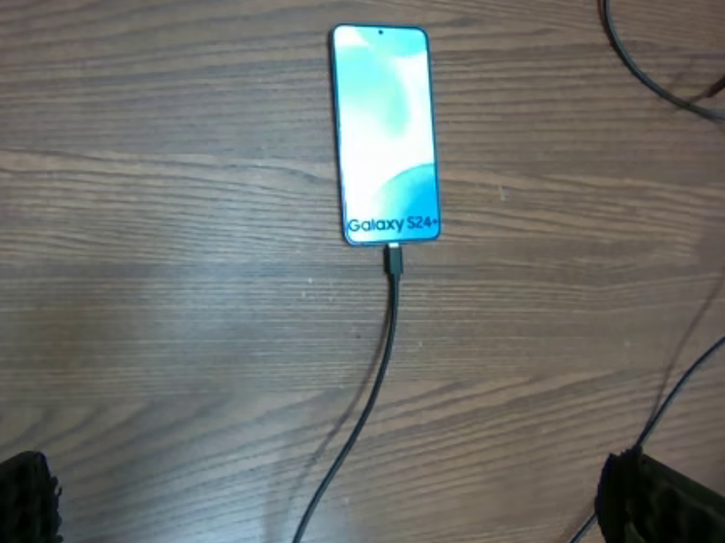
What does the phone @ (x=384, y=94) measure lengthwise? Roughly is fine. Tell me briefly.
Taking its longest dimension, the phone @ (x=384, y=94) measures about 156 mm.

